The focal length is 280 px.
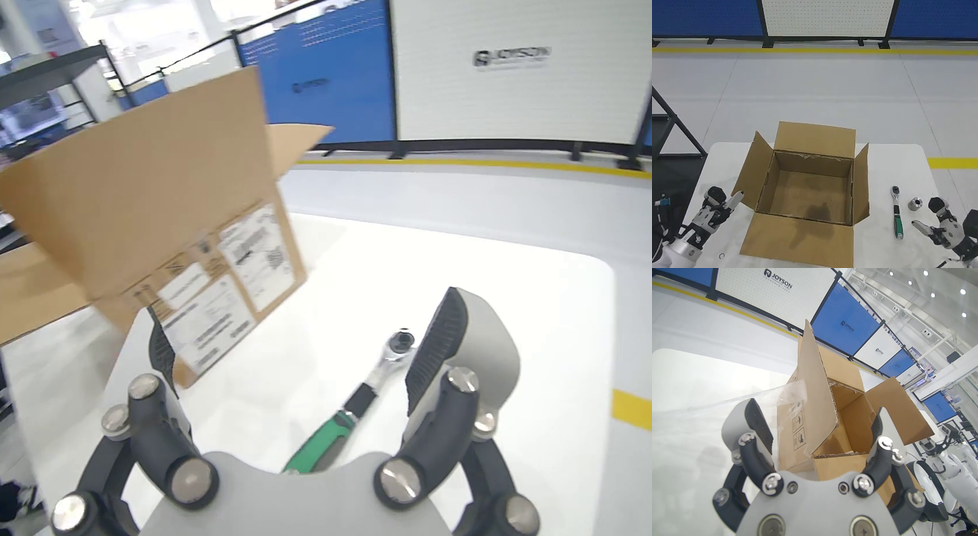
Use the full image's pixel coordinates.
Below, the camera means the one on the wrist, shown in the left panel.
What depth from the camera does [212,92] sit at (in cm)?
23.6

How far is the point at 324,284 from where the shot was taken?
420 mm

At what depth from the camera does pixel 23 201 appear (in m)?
0.173

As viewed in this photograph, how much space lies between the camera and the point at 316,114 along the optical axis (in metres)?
2.577

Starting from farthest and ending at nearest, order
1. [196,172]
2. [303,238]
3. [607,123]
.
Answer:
[607,123] → [303,238] → [196,172]

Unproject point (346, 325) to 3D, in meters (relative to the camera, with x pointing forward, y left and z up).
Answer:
(0.358, -0.025, -0.077)

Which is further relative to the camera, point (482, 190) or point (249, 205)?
point (482, 190)

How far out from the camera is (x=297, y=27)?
7.107 ft

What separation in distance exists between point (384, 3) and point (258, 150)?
2.294 meters

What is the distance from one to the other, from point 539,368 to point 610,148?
2265mm

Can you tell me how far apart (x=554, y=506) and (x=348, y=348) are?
21.4cm

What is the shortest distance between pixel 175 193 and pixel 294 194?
2.077 meters

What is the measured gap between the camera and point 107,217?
216mm

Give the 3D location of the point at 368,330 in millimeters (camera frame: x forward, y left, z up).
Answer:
(345, -51, -80)

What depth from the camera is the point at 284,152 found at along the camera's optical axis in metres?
0.370

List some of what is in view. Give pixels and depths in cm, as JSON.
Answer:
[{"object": "ratchet", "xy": [353, 405], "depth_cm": 26.7}, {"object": "box", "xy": [178, 202], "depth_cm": 25.7}]

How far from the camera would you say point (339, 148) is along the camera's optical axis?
2.689 metres

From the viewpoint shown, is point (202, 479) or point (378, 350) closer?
point (202, 479)
